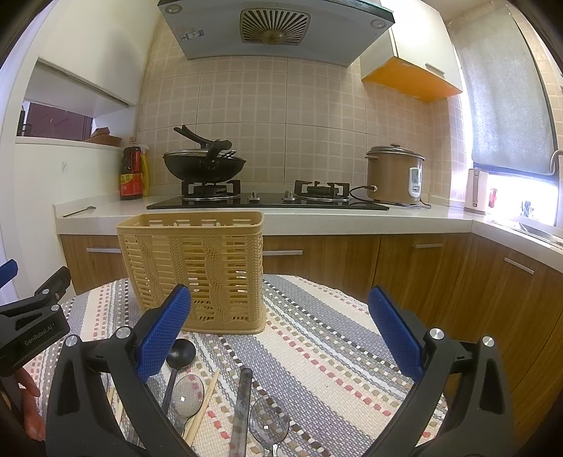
(1) How much distance separates the camera from the point at (291, 290) in inches? No need to be exact.
Solution: Its depth is about 14 inches.
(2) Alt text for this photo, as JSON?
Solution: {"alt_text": "A robot gripper with blue-tipped fingers over a patterned cloth with utensils and a basket in a kitchen"}
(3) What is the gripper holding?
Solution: Nothing
(4) depth from camera for the point at (149, 207)
Measure in inches. No need to be exact.
Solution: Somewhere near 21 inches.
(5) Which is more close to camera, the point at (135, 161) or the yellow basket at (197, 271)?
Solution: That would be the yellow basket at (197, 271).
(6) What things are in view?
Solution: Basket, utensils, patterned cloth, pans, stove, range hood, cooker, cabinets, blue-tipped gripper
